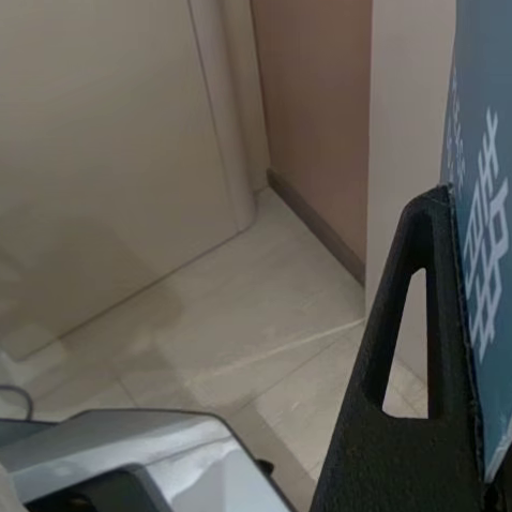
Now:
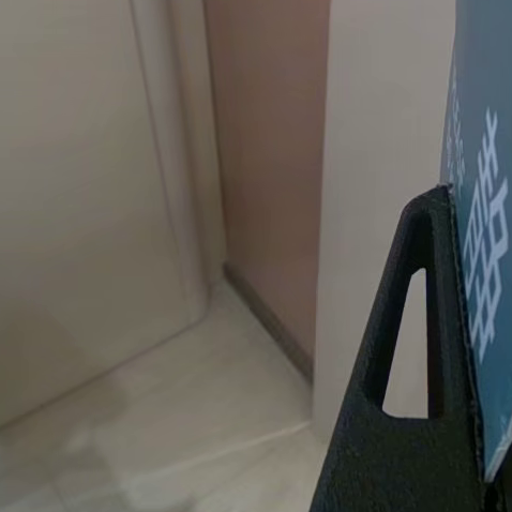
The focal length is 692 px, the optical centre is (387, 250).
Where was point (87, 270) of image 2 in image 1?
[137, 176]
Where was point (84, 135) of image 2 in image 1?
[126, 34]
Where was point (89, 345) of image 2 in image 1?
[144, 252]
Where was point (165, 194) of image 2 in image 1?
[209, 96]
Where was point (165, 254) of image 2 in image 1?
[212, 159]
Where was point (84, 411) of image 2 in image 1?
[143, 316]
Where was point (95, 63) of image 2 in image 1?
out of view
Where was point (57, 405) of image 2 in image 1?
[118, 311]
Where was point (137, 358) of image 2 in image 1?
[190, 265]
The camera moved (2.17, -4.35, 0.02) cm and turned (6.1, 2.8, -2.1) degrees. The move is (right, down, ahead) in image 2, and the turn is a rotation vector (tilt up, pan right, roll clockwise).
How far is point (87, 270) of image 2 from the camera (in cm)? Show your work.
Match in image 1: (137, 176)
Lens distortion: small
Without the rotation = (137, 176) rotated by (-6.1, -2.8, 2.1) degrees = (101, 239)
Disparity in y = 239 − 270 = -31 px
Pixels from centre = 239 − 250 = -11 px
Depth = (focal length × move down − pixels from centre × move ahead) ÷ disparity = (692 × (-4.35) − (-11) × 0.02) ÷ (-31) = (-3010.2 − (-0.22)) ÷ (-31) = -3009.98 ÷ (-31) = 97.1 cm
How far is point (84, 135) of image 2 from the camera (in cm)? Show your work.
Match in image 1: (126, 34)
Lens distortion: small
Without the rotation = (126, 34) rotated by (-6.1, -2.8, 2.1) degrees = (101, 99)
Disparity in y = 99 − 135 = -36 px
Pixels from centre = 99 − 250 = -151 px
Depth = (focal length × move down − pixels from centre × move ahead) ÷ disparity = (692 × (-4.35) − (-151) × 0.02) ÷ (-36) = (-3010.2 − (-3.02)) ÷ (-36) = -3007.18 ÷ (-36) = 83.5 cm
